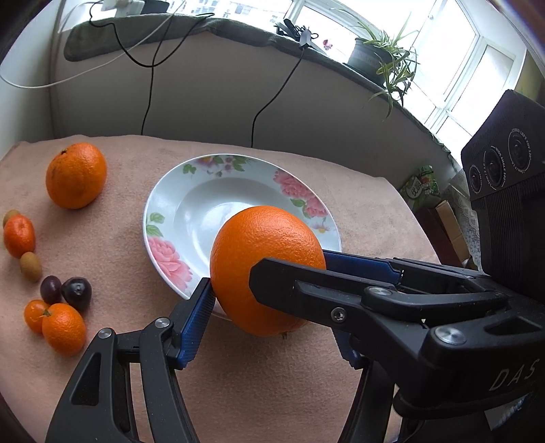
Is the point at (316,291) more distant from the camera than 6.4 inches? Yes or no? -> No
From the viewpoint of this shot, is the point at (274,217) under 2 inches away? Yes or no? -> No
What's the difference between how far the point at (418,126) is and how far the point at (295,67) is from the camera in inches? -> About 8.2 inches
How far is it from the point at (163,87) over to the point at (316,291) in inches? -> About 16.5 inches
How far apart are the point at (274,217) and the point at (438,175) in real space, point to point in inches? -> About 42.8 inches
